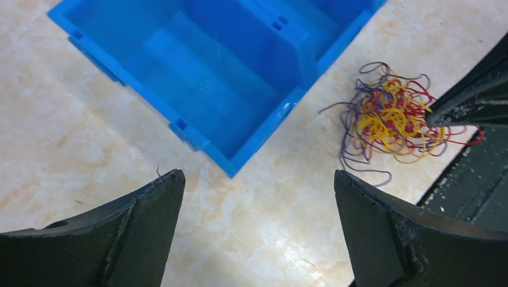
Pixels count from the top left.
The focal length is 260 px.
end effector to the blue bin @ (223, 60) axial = 25.0 centimetres
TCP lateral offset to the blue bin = 5.1 centimetres left
